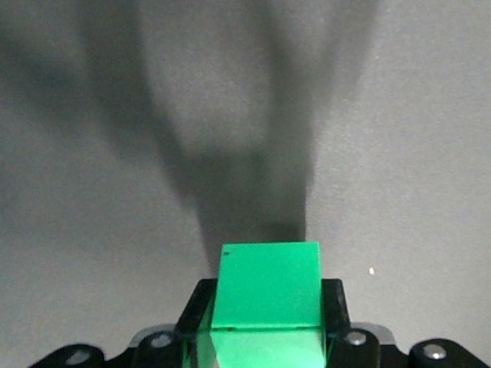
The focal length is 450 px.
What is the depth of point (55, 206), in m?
0.17
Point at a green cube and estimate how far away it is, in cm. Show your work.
Position in the image: (268, 334)
Endpoints: (213, 316), (321, 312)
Apparent size = √((321 − 213)² + (316 − 312)²) = 108 px
Real size ≈ 3.3 cm
Distance from the camera = focal length × real size / apparent size = 450 × 3.3 / 108 = 13.8 cm
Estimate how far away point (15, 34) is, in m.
0.13
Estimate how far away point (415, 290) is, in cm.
22.1
